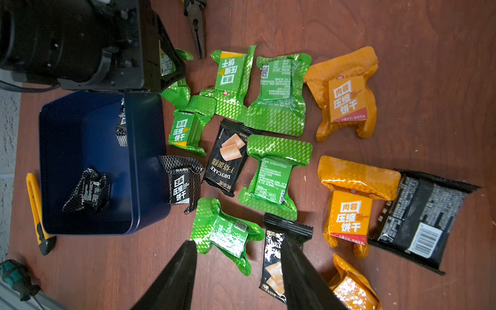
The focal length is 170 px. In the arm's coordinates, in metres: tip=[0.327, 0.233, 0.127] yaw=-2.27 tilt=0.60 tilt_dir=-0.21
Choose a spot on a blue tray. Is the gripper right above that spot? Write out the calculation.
Blue tray: at (146, 161)
Going straight down, the gripper lands at: (270, 209)
Gap right in the picture ≈ -0.156 m
Gap up in the picture ≈ 0.048 m
Picture right, in the arm's axes = (cos(yaw), sin(yaw)) = (cos(-2.27), sin(-2.27)) = (-0.644, -0.765)
Picture up, in the arm's axes = (-sin(yaw), cos(yaw)) = (0.765, -0.644)
Move = gap right * picture right + gap up * picture up = -0.156 * (-0.644, -0.765) + 0.048 * (0.765, -0.644) = (0.137, 0.088) m
New position = tip + move = (0.327, 0.233) + (0.137, 0.088) = (0.464, 0.321) m
Distance to move = sqrt(0.137^2 + 0.088^2) = 0.163 m
Lined up (within 0.02 m)? 0.163 >= 0.02, so no
